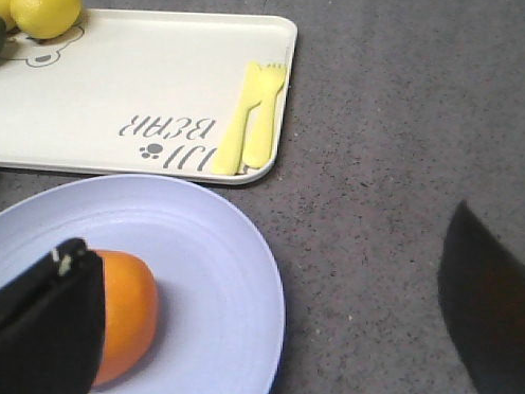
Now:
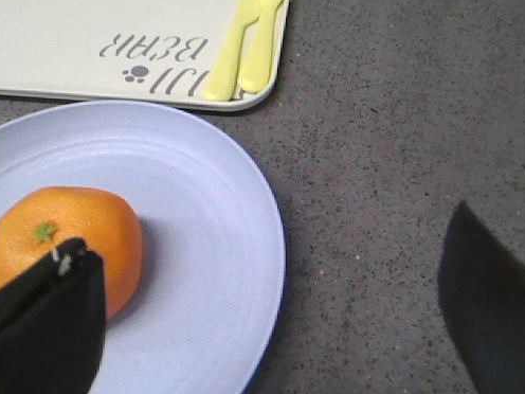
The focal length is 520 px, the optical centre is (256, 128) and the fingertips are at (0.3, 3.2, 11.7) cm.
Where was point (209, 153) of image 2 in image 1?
[216, 221]
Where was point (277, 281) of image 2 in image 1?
[278, 336]
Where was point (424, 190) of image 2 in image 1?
[410, 257]
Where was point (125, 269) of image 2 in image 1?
[141, 325]
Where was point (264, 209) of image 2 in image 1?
[265, 271]
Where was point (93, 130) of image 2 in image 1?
[113, 201]
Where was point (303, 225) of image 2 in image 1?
[301, 288]
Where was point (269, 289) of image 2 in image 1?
[270, 344]
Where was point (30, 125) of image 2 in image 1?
[55, 197]
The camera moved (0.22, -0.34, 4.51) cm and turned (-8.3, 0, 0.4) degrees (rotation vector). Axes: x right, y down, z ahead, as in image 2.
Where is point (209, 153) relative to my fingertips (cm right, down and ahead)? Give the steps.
In image 1: (216, 221)
Lens distortion: small
With the camera's turn undone = (216, 221) rotated by (8.3, 0, -0.4) degrees = (217, 145)
Parallax in x = 217 - 209 = 8 px, too small to triangulate
Depth by eye ≈ 31.8 cm
Right of the camera = (x - centre x) · depth / focal length = (209 - 256) · 31.8 / 520 = -2.9 cm
Down from the camera = (y - centre y) · depth / focal length = (153 - 128) · 31.8 / 520 = 1.5 cm
From the fingertips = (right, down, depth) - fingertips = (-2.9, 1.5, 31.8) - (0.3, 3.2, 11.7) = (-3.2, -1.7, 20.1) cm
Is that point where the fingertips would close? no
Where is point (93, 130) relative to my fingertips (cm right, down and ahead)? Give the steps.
In image 1: (113, 201)
Lens distortion: small
With the camera's turn undone = (113, 201) rotated by (8.3, 0, -0.4) degrees = (115, 126)
Parallax in x = 115 - 93 = 22 px
Pixels from centre = 115 - 256 = -141 px
Depth = (focal length · move right - pixels from centre · move ahead) / parallax = (520 · 0.22 - (-141) · 4.51) / 22 = (114.4 - (-635.91)) / 22 = 750.31 / 22 = 34.1 cm
Right of the camera = (x - centre x) · depth / focal length = (93 - 256) · 34.1 / 520 = -10.7 cm
Down from the camera = (y - centre y) · depth / focal length = (130 - 128) · 34.1 / 520 = 0.1 cm
From the fingertips = (right, down, depth) - fingertips = (-10.7, 0.1, 34.1) - (0.3, 3.2, 11.7) = (-11.0, -3.1, 22.4) cm
Is that point where the fingertips would close? no
